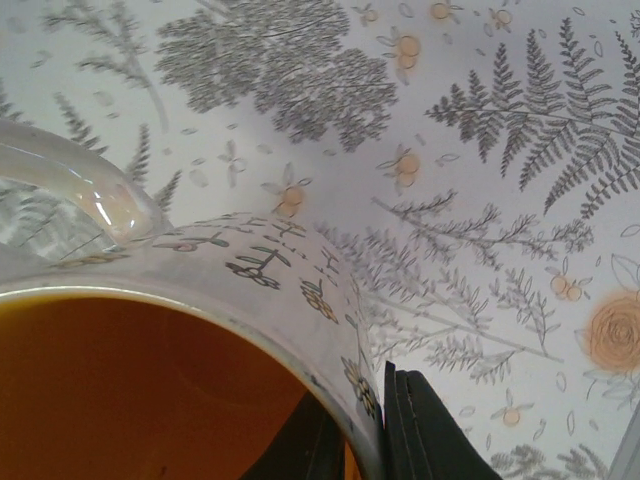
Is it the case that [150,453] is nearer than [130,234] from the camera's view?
Yes

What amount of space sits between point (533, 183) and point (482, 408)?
0.12 m

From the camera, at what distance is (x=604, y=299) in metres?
0.22

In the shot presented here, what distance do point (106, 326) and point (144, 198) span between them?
0.11m

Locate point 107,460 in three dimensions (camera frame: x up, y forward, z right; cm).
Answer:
(-5.9, 11.9, -5.6)

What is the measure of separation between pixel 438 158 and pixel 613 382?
160 millimetres

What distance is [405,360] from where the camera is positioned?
225 mm

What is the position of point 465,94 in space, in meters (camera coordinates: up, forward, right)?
(0.075, 0.216, 0.076)

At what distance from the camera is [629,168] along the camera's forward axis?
215 millimetres

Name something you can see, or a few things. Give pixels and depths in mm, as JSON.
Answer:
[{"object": "orange-lined mug", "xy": [88, 391], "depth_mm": 120}]

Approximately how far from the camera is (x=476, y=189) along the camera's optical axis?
0.718 feet

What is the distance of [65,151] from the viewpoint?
21.5 cm

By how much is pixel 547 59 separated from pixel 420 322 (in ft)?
0.50

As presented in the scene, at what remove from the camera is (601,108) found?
21.4cm

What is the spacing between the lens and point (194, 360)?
0.15 meters

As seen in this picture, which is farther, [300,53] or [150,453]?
[300,53]

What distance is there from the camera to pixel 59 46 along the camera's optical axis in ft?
0.72
